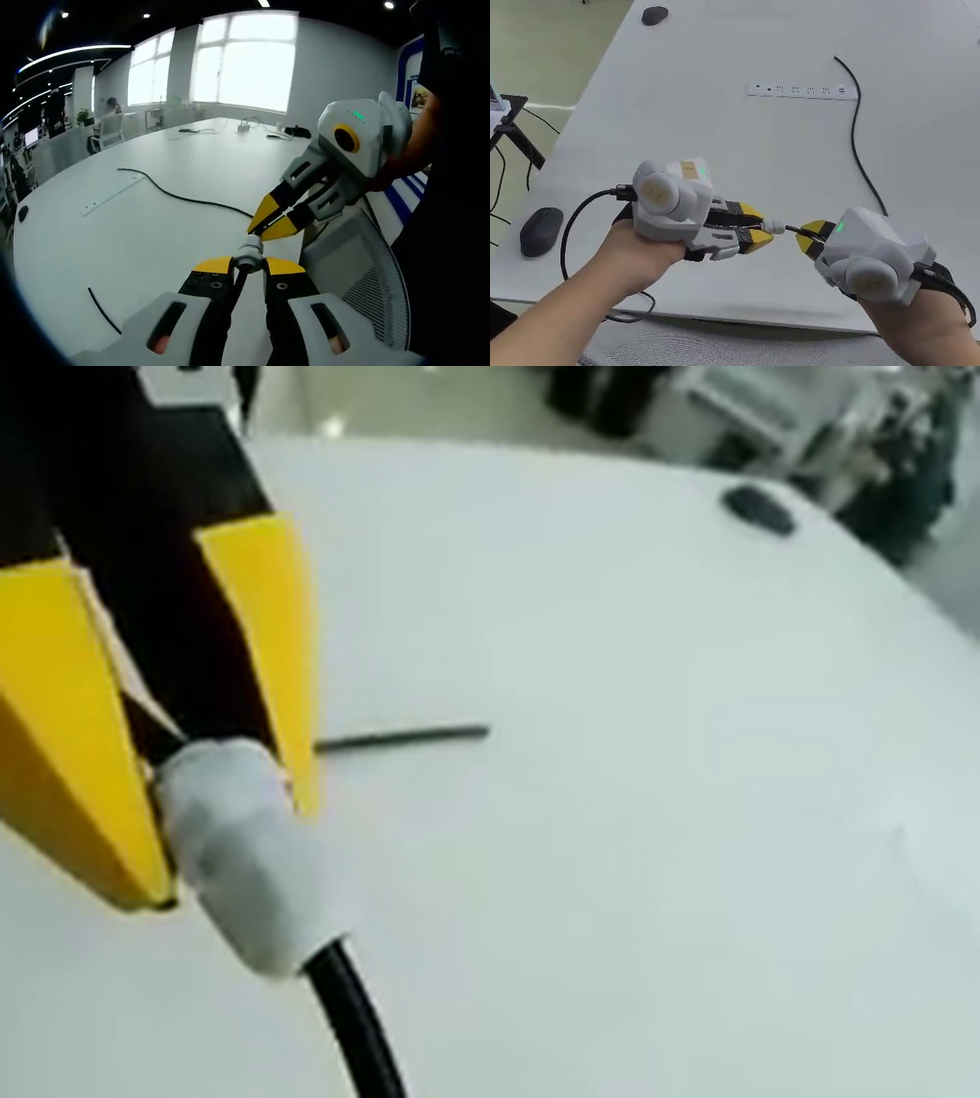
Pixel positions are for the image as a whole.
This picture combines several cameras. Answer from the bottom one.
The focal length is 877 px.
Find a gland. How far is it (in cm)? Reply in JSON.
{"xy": [254, 848], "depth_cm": 11.2}
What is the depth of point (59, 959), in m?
0.290
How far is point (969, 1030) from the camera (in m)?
0.398
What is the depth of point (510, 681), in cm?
50.9
